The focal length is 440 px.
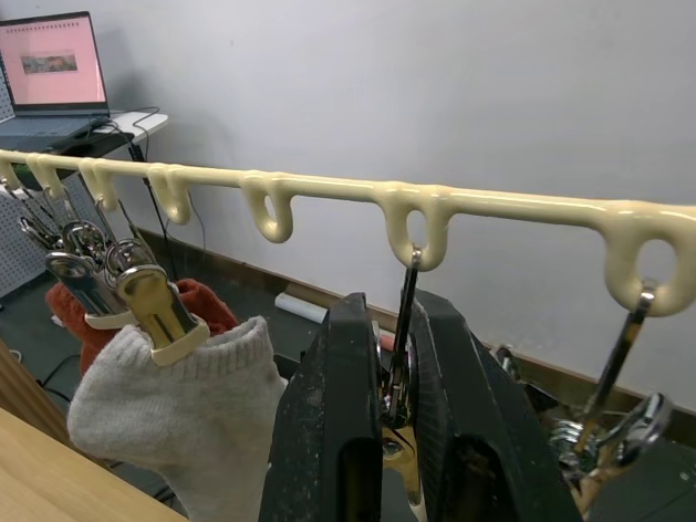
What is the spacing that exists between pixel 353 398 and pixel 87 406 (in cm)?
22.8

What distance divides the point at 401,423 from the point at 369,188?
5.4 centimetres

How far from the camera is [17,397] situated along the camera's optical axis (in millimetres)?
453

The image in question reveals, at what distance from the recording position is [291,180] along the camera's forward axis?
0.11 metres

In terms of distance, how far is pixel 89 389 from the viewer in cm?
22.9

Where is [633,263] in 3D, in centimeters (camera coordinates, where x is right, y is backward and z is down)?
(5.4, -8.0, 0.1)

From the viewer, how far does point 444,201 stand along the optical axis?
0.299 feet

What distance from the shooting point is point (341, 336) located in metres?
0.08

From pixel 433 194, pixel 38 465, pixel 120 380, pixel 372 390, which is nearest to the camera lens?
pixel 372 390

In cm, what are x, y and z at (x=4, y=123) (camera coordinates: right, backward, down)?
(-93.7, -116.3, -37.6)

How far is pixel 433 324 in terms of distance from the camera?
0.08m

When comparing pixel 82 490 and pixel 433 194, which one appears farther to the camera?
pixel 82 490

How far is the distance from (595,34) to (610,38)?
0.064 feet

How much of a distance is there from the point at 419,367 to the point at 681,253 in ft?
0.17

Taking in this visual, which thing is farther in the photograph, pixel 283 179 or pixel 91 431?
pixel 91 431

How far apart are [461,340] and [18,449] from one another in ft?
1.32

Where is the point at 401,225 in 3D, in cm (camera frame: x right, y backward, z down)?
(1.2, -9.5, -0.8)

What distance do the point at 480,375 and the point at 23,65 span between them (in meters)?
1.50

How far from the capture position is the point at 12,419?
0.36m

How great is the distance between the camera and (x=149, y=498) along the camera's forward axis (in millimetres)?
289

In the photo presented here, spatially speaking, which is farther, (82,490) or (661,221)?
(82,490)

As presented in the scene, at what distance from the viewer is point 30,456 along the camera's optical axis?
13.02 inches

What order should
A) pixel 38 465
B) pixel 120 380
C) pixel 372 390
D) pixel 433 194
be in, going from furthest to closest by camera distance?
pixel 38 465 → pixel 120 380 → pixel 433 194 → pixel 372 390
